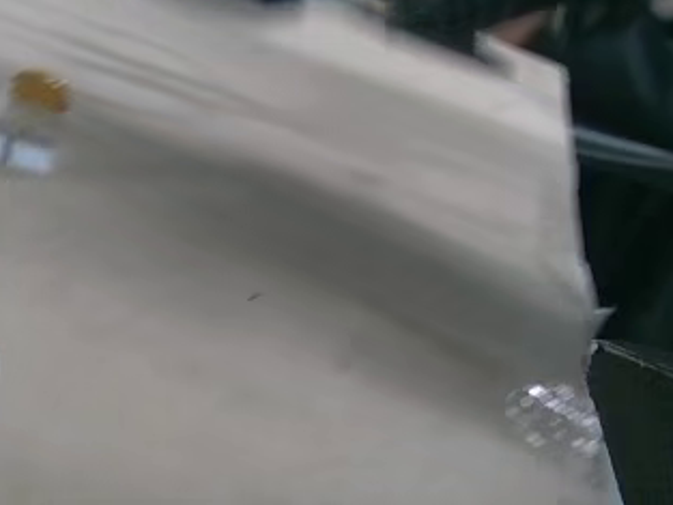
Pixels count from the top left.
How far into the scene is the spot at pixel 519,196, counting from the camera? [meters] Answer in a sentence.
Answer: The spot at pixel 519,196 has a depth from the camera of 0.458 m.
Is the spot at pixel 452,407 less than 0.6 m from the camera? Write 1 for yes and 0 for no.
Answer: 1
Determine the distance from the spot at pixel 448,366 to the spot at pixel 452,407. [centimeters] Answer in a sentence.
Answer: The vector from the spot at pixel 448,366 to the spot at pixel 452,407 has a length of 2.2 cm.
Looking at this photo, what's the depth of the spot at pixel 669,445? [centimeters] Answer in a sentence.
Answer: The distance from the camera to the spot at pixel 669,445 is 8.7 cm.
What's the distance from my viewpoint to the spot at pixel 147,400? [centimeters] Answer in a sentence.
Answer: From the lens, the spot at pixel 147,400 is about 23.9 cm away.
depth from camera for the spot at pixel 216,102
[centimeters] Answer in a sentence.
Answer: The range from the camera to the spot at pixel 216,102 is 42.0 cm.
